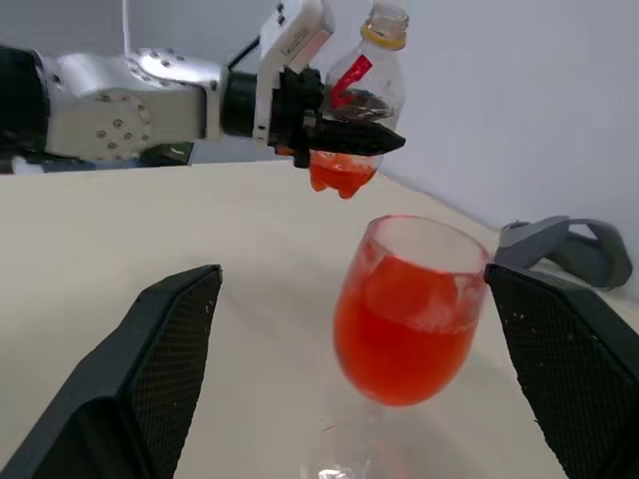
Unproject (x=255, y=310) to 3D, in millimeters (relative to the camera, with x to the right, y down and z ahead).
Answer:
(-58, 67, 373)

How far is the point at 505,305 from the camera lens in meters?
0.095

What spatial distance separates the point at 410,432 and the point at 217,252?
0.283 m

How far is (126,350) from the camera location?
6.2cm

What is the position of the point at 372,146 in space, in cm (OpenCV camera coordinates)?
(4.4, -7.2, 30.2)

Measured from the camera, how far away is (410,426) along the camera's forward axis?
0.289 m

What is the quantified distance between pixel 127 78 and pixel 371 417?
0.292 meters

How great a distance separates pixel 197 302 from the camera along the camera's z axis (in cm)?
8.4

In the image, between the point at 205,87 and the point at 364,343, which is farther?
the point at 205,87

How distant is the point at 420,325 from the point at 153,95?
0.223m

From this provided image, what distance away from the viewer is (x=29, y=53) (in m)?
0.234

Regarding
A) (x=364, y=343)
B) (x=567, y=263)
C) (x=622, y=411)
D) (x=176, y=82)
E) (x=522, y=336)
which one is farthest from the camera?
(x=567, y=263)

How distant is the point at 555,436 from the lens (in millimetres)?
75

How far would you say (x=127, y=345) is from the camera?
0.207ft

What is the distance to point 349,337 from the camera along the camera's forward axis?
197 millimetres

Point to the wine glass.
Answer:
[409,319]

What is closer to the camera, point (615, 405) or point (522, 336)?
point (615, 405)

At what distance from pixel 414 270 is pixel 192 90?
0.202 meters
